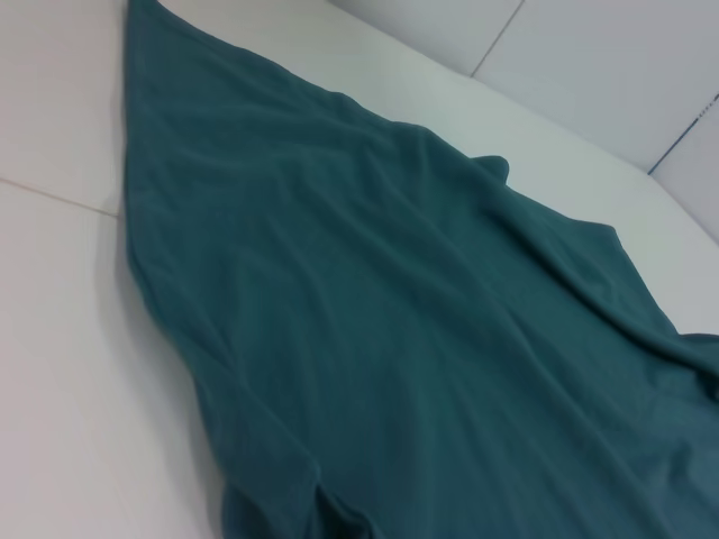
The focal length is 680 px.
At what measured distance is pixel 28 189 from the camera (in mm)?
289

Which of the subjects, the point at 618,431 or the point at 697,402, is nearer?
the point at 618,431

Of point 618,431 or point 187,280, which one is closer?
point 187,280

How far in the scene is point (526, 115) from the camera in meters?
0.954

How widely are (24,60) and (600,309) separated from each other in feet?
1.372

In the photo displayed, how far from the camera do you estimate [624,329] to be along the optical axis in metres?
0.520

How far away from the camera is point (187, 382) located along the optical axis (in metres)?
0.255

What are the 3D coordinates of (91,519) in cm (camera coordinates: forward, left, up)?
(19.8, 7.5, -7.0)

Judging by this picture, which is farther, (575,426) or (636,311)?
(636,311)

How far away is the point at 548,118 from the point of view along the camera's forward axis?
101.2 cm

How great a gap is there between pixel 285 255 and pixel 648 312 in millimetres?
366

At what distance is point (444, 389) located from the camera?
0.338 meters

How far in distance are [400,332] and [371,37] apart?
0.558 metres

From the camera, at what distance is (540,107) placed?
3.282ft

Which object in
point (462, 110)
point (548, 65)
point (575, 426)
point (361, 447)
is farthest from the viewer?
point (548, 65)

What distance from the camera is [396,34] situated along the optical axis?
88.7 centimetres

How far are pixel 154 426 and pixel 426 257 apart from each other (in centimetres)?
23.2

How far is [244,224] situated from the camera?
35.3 centimetres

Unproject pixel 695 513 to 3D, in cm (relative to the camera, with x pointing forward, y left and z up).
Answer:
(37.5, -18.7, -13.0)

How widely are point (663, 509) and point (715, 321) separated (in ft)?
1.292

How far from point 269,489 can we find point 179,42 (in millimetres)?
357

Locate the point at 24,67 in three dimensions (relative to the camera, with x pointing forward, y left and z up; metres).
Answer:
(0.358, 0.170, 0.107)

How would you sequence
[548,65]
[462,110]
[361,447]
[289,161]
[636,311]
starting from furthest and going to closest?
[548,65]
[462,110]
[636,311]
[289,161]
[361,447]
